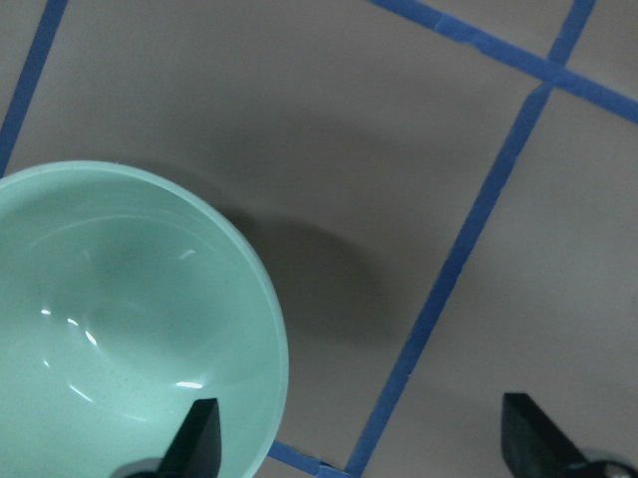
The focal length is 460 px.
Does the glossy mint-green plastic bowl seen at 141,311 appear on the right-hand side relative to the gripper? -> No
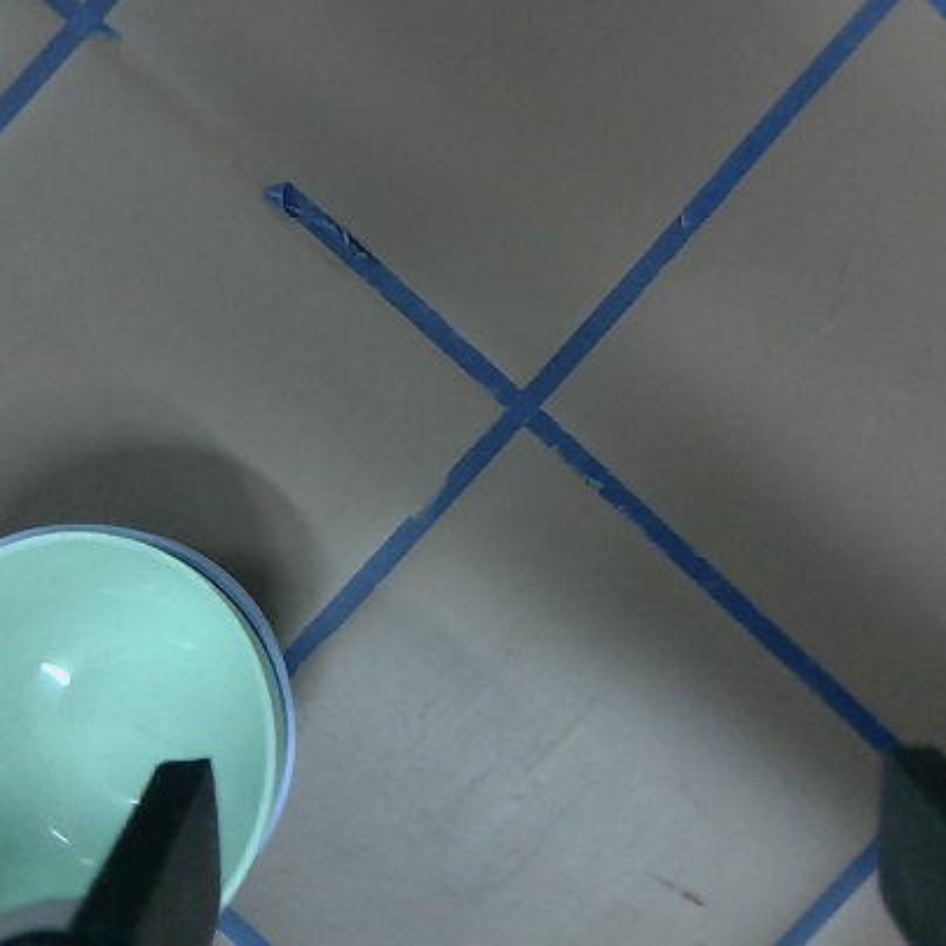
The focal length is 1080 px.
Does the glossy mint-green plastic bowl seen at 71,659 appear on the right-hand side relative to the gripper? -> No
